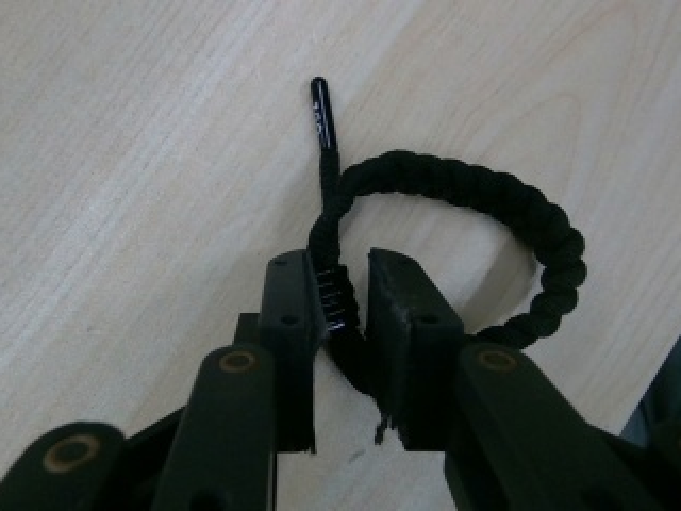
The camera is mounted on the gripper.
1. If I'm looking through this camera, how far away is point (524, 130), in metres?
0.125 m
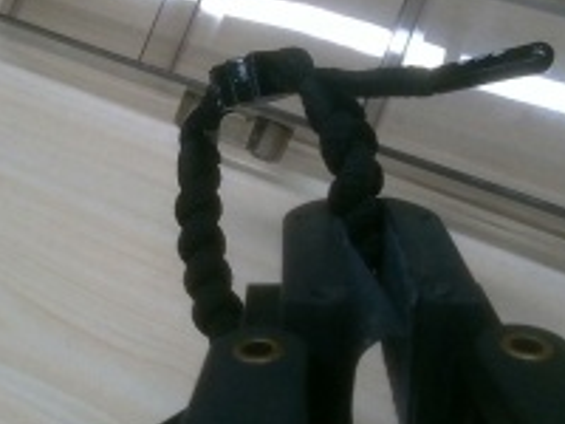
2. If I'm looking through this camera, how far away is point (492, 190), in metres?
0.167 m
